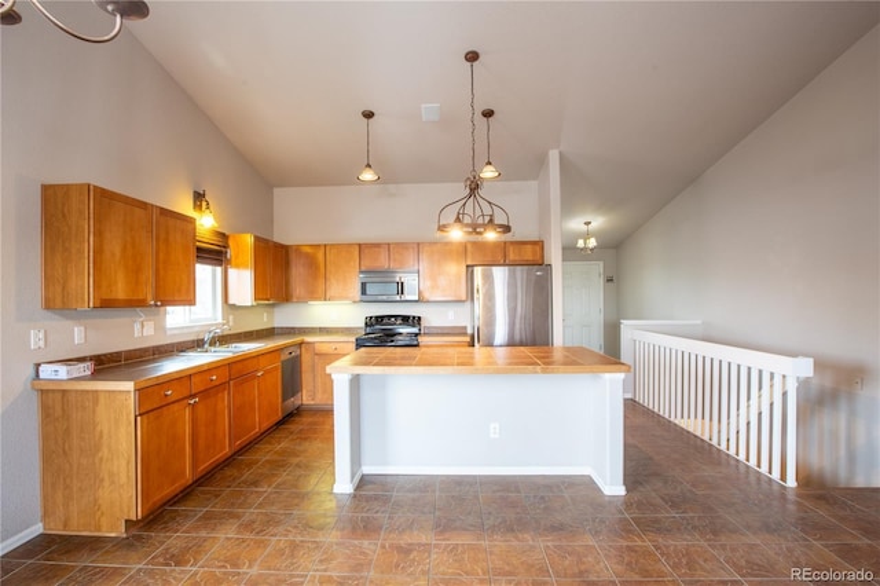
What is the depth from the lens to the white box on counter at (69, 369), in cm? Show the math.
Edge pixels: (37, 370), (94, 369)
Physical size across the view ~ 33.7 cm
Size in the image = sqrt((94 - 37)**2 + (370 - 369)**2) = 57 px
Focal length ~ 390 px
Depth = focal length * physical size / size in the image = 390 * 33.7 / 57 = 230.6 cm
